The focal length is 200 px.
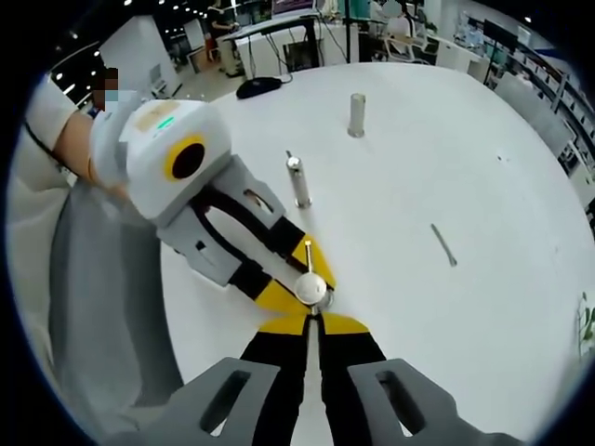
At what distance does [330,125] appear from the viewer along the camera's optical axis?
0.279 m

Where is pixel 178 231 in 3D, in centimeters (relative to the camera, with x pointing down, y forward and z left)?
(0.3, 11.1, 8.6)

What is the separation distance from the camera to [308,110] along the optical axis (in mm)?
308

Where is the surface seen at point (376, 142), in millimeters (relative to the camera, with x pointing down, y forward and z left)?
(-120, 251, -99)

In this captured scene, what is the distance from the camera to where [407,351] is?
135mm

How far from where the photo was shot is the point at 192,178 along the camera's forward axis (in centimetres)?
9.8

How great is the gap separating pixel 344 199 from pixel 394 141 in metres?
0.134

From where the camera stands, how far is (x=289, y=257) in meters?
0.140

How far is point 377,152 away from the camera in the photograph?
24.2cm

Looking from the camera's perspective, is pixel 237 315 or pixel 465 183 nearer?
pixel 237 315

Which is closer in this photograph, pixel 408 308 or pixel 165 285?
pixel 408 308

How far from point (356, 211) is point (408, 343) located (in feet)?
0.473

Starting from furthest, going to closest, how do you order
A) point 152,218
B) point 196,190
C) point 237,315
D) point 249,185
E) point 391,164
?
point 391,164
point 237,315
point 249,185
point 196,190
point 152,218

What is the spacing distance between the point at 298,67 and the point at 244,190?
2.569 metres

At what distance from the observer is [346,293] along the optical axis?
169mm

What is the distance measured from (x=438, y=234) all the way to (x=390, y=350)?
129 millimetres

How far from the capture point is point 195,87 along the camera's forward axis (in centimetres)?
267.6

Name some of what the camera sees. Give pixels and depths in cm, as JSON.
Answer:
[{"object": "finished metal pin", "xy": [297, 182], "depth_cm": 17.5}]
